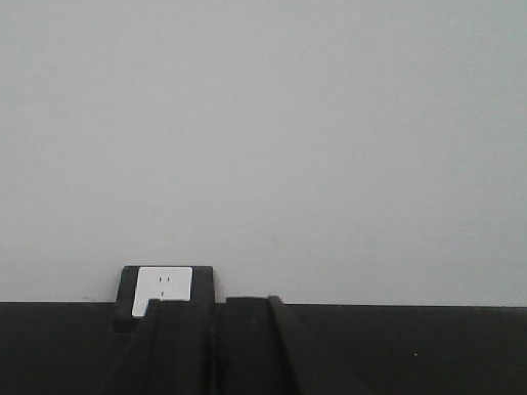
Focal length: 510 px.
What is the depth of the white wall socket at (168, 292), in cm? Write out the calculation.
Actual span ≈ 8.4 cm
Edge pixels: (135, 292), (189, 292)
Span in the image = 189 - 135 = 54 px
Distance = focal length × actual span / span in the image = 510 × 8.4 / 54 = 79.3 cm
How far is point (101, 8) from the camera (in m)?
0.721
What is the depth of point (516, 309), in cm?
77.4
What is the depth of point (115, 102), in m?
0.755
